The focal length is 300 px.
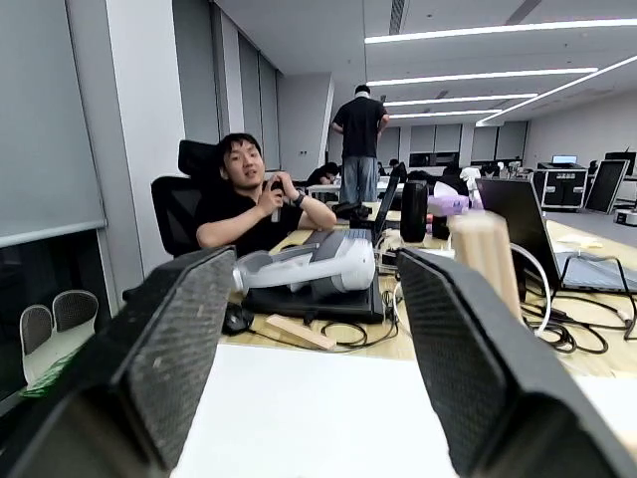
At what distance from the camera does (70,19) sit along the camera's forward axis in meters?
1.120

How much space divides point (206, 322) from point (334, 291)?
0.476 m

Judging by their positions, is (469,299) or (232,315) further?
(232,315)

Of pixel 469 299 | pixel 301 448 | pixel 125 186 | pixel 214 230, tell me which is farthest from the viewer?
pixel 125 186

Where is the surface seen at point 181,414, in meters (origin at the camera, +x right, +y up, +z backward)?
(-0.030, -0.038, -0.068)

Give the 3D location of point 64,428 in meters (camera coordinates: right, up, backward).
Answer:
(-0.038, -0.027, -0.045)

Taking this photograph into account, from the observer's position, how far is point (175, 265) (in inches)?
2.97

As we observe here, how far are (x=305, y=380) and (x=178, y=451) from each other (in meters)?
0.328

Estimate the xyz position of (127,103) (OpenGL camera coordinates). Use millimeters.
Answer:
(-768, 585, -1234)

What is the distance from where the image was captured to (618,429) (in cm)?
29.1

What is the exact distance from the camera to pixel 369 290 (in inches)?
23.24

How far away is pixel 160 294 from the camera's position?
0.065 metres

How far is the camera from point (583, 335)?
1.565 feet

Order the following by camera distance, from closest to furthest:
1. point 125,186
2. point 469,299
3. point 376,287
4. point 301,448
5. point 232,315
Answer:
point 469,299 → point 301,448 → point 232,315 → point 376,287 → point 125,186

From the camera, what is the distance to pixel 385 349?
45.2 centimetres

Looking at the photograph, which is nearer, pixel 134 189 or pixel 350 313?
pixel 350 313

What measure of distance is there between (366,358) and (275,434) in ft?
0.525

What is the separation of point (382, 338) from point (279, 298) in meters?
0.205

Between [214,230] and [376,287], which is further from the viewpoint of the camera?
[214,230]

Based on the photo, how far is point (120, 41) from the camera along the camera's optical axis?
1.180 m

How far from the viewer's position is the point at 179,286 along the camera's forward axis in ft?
0.221

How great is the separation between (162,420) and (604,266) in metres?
1.008

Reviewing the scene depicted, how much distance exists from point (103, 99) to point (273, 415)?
4.599 feet
